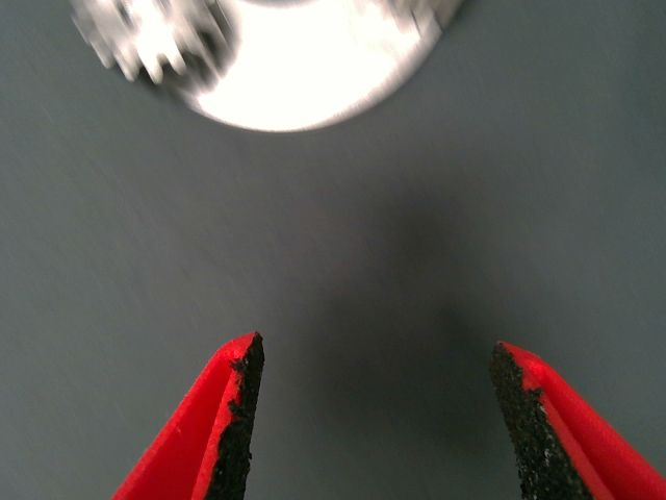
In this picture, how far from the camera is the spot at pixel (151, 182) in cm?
15.7

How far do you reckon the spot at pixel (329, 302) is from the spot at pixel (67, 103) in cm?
12.7

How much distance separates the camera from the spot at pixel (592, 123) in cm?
16.0

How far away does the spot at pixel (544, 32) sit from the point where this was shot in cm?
15.7

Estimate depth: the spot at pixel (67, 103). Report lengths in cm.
15.4

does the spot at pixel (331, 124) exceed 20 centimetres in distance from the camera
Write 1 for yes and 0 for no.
0

